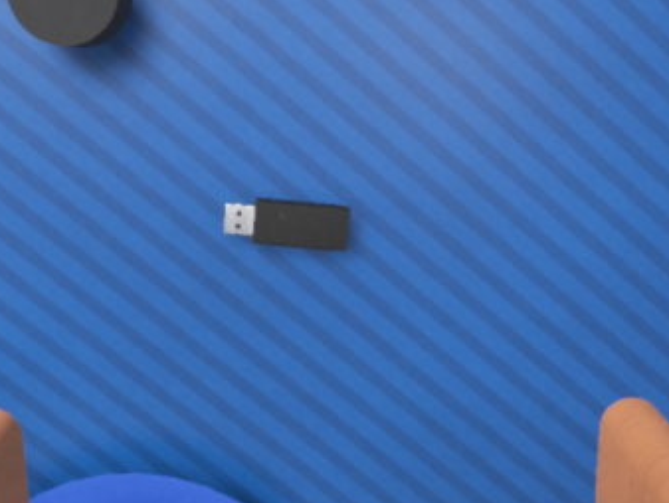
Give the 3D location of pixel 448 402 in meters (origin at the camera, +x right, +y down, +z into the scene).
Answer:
(0.049, 0.065, 0.352)

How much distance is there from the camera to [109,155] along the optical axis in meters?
0.325

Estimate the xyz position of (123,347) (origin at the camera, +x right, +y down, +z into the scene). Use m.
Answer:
(-0.089, 0.040, 0.343)

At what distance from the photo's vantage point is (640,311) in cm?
34.5

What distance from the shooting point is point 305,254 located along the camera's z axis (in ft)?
1.102

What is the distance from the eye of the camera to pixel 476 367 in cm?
34.9

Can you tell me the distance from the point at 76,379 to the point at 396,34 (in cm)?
19.6

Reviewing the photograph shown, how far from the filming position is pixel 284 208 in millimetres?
321

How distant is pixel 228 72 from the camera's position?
318mm

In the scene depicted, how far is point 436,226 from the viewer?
0.334 metres

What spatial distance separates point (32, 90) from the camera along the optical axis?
318 mm
